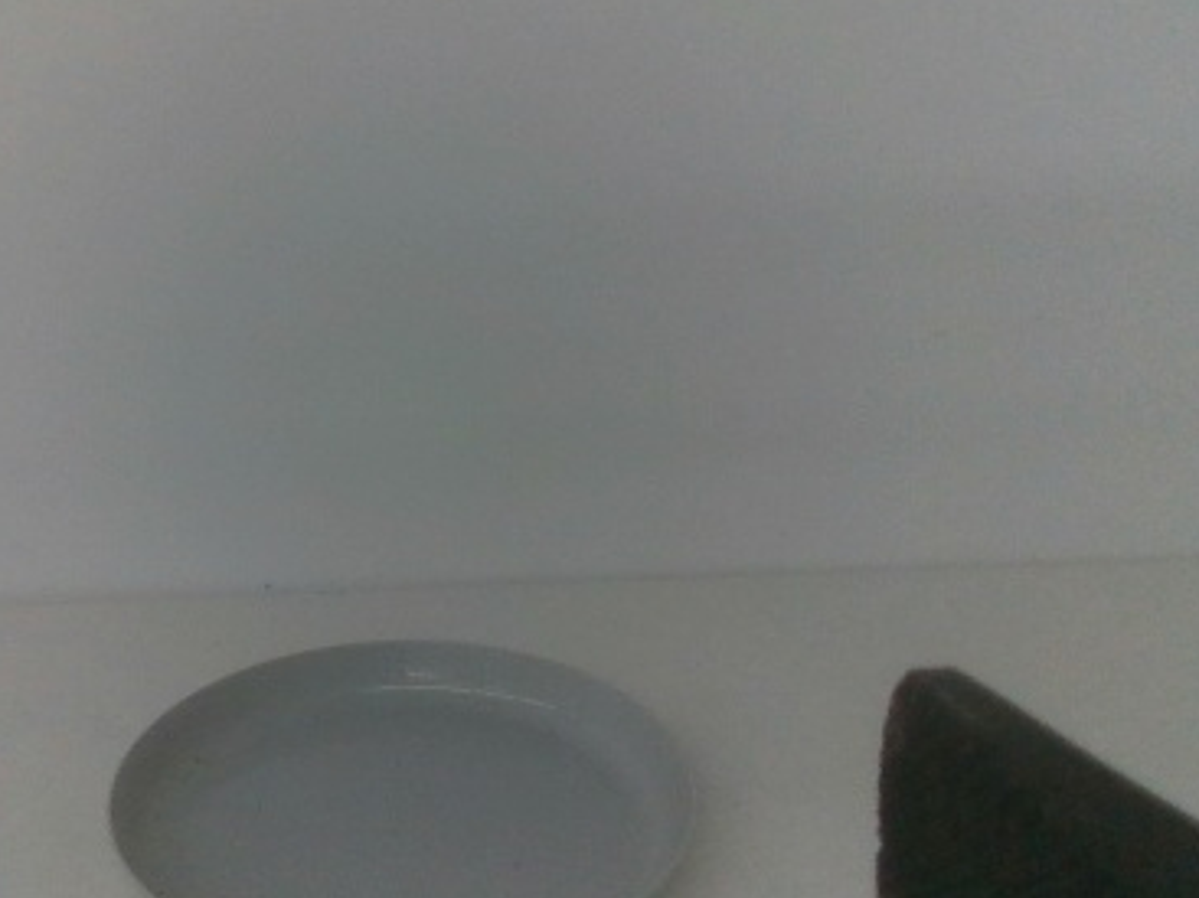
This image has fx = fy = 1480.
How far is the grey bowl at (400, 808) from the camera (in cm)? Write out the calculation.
Physical size: about 18.0 cm
Edges: (112, 822), (690, 822)
Size in the image = 690 - 112 = 578 px
Depth = focal length * physical size / size in the image = 1480 * 18.0 / 578 = 46.1 cm
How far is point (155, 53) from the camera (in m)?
0.576
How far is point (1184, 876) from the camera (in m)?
0.084
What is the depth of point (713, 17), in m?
0.580
